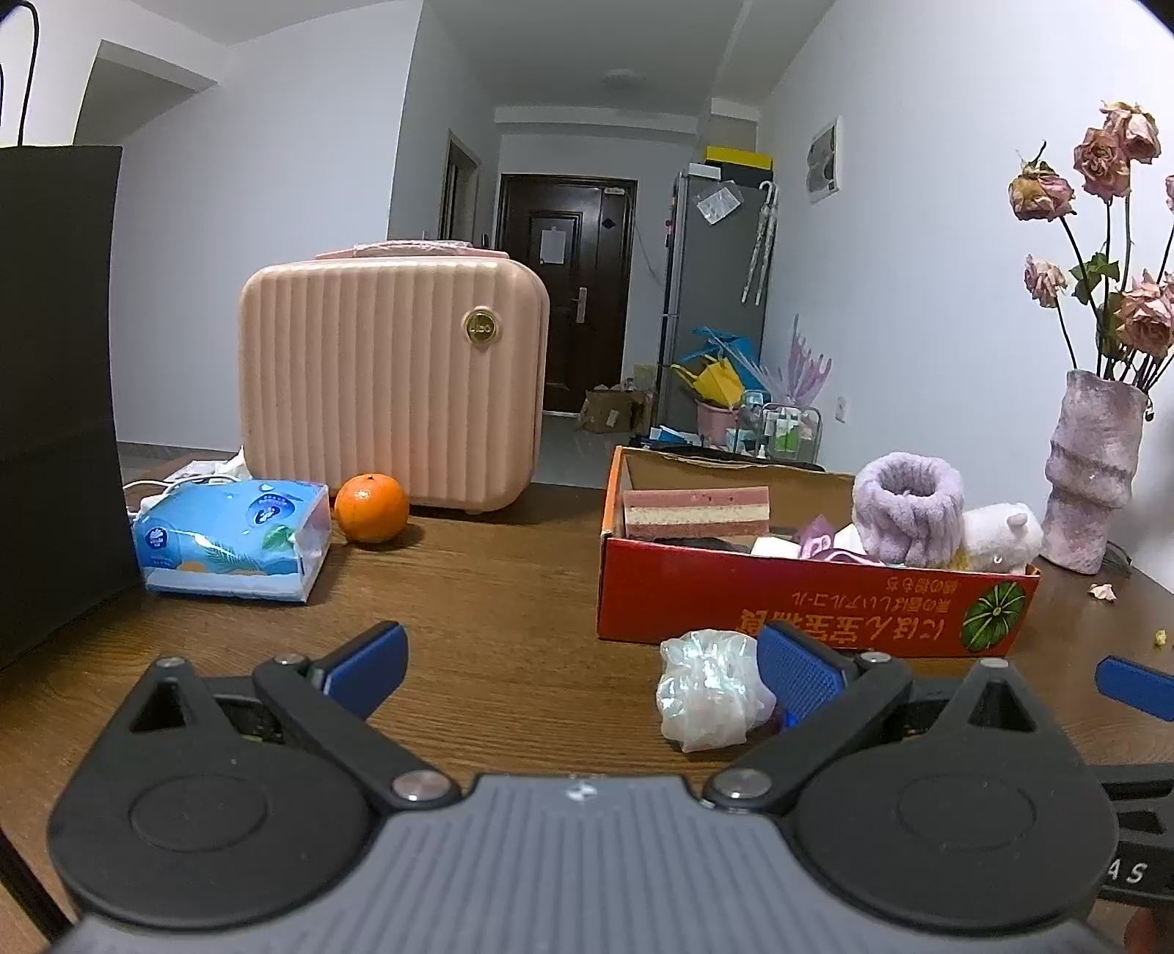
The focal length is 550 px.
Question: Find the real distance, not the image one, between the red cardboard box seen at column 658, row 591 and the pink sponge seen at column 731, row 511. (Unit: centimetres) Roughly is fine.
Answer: 8 cm.

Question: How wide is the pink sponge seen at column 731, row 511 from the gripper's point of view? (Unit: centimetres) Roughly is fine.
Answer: 3 cm.

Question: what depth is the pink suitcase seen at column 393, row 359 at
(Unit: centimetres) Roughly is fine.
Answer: 45 cm.

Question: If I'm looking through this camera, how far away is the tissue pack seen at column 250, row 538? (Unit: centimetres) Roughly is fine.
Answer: 32 cm.

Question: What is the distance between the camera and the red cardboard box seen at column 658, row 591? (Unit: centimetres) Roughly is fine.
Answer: 32 cm.

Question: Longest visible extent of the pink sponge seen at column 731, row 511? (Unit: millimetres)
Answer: 99 mm.

